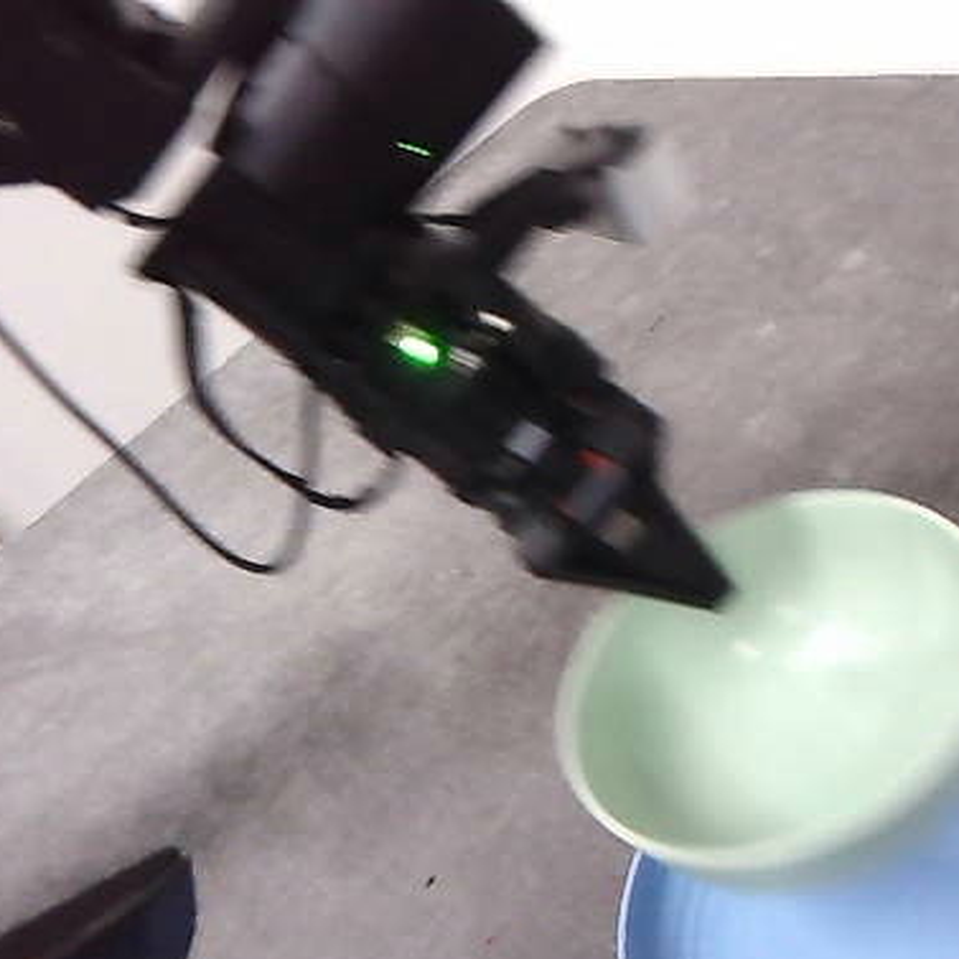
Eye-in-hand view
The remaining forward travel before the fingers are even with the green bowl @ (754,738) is 23.5 centimeters.
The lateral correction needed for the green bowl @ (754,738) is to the right.
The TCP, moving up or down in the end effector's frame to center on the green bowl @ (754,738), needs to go 10.7 centimeters down.
